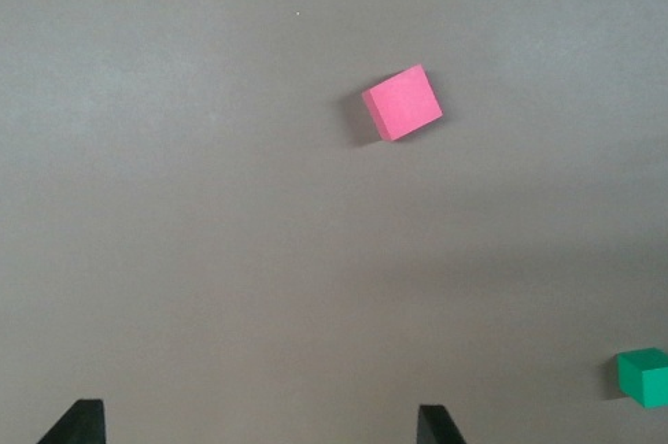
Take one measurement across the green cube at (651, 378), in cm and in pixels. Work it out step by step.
Physical size ≈ 6.9 cm
Edges: (647, 348), (655, 405)
Size in pixels = sqrt((655 - 647)^2 + (405 - 348)^2) = 58 px
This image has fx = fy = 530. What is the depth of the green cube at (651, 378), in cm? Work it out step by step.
Distance from the camera = focal length * physical size / size in pixels = 530 * 6.9 / 58 = 63.1 cm
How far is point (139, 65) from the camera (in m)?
0.60
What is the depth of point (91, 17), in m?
0.59
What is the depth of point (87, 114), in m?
0.61
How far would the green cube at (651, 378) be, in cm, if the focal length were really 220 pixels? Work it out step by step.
Distance from the camera = focal length * physical size / size in pixels = 220 * 6.9 / 58 = 26.2 cm
